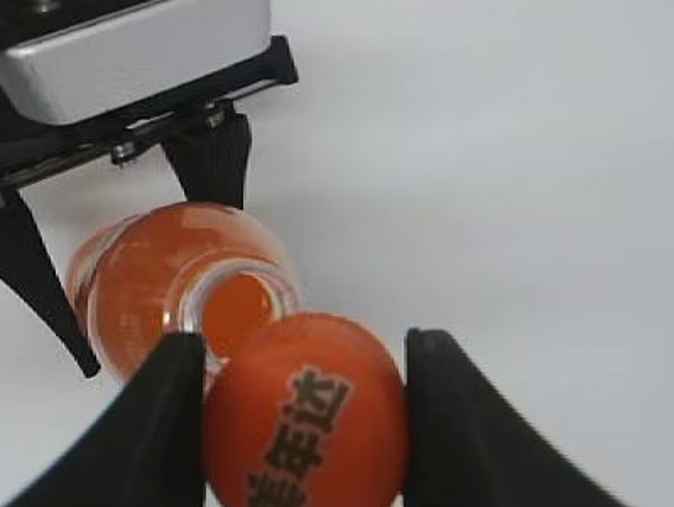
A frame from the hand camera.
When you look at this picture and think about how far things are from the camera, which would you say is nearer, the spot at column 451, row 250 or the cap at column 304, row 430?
Should be the cap at column 304, row 430.
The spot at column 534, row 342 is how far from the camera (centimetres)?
47.1 centimetres.
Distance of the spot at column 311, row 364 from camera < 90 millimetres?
No
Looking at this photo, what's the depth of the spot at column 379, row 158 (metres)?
0.442 metres from the camera.
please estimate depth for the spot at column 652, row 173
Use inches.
Depth: 19.7 inches.
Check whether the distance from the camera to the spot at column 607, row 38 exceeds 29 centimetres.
Yes
